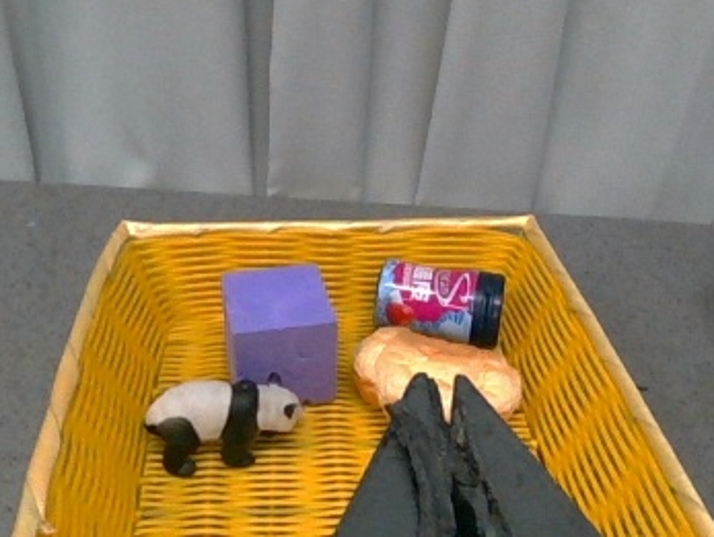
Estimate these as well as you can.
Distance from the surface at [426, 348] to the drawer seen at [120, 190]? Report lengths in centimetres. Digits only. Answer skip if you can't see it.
skip

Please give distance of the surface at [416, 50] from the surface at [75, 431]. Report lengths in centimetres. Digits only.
38.4

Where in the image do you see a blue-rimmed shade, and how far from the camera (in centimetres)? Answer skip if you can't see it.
skip

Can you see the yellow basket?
Yes

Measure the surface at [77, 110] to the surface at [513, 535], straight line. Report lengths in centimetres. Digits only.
66.2

